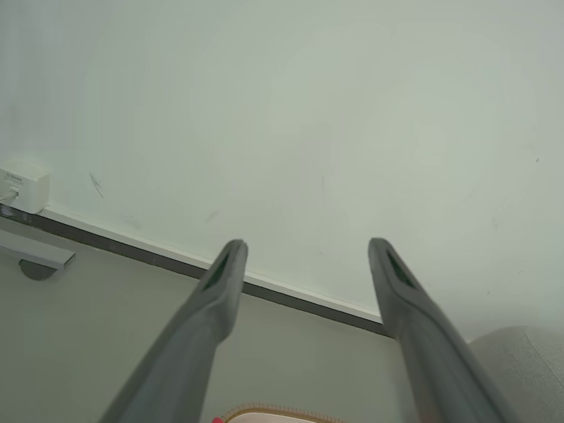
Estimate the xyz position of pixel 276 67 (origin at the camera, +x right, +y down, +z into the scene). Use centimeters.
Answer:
(-0.9, -26.6, 56.9)

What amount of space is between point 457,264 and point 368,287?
0.236 meters

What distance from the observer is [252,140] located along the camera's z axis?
24.95 inches

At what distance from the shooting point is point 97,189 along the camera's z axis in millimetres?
705

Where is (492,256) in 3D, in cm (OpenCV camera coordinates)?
(53.6, 11.3, 72.3)

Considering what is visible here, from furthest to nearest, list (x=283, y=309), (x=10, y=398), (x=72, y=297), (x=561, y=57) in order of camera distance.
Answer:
(x=283, y=309) → (x=72, y=297) → (x=561, y=57) → (x=10, y=398)

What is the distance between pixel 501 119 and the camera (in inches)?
22.76

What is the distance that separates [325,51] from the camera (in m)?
0.552

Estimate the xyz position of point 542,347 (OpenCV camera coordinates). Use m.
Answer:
(0.473, 0.247, 0.494)

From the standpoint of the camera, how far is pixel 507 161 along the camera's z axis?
2.018 feet

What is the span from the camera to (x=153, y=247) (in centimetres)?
75.7

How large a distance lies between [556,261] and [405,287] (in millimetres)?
944

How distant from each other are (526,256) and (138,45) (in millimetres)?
994

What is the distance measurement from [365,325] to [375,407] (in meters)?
0.227

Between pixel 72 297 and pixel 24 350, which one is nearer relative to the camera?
pixel 24 350

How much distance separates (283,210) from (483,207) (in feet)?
1.521

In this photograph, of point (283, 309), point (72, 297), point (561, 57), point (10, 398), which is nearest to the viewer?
point (10, 398)

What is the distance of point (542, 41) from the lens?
1.676 feet

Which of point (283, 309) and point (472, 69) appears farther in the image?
point (283, 309)

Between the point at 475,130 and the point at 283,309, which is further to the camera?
the point at 283,309

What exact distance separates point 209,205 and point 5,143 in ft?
1.480

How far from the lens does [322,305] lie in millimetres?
807

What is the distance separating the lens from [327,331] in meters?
0.808
